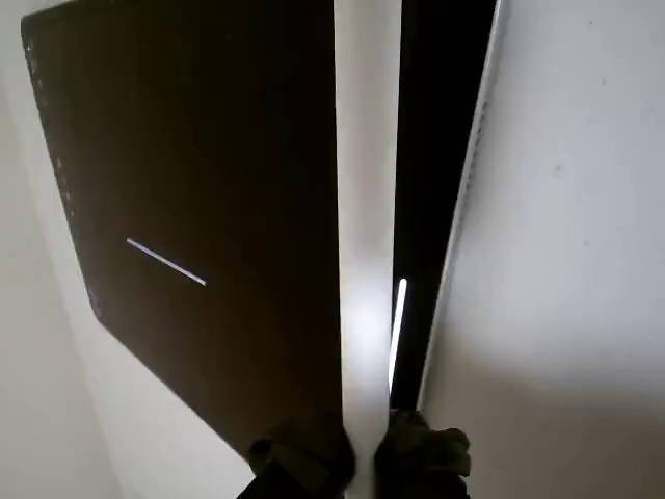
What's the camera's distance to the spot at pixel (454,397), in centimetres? 12.1 cm
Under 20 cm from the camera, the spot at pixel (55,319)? no
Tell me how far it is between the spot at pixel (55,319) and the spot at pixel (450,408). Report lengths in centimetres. 45.1 cm
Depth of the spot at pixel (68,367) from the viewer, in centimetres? 45.0 cm
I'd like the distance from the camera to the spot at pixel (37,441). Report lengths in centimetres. 46.4 cm
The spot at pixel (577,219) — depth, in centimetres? 8.3 cm
